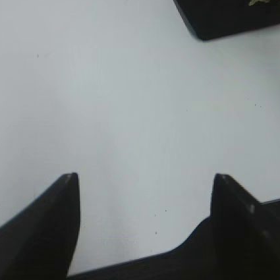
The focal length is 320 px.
Q: Please say if the black bag near (218, 3) is on the left or right of the tool.
A: Right, I think.
Q: Please tell me how far I should go up or down in the gripper's frame to center on the black bag near (218, 3).
A: Roughly 5.1 cm up.
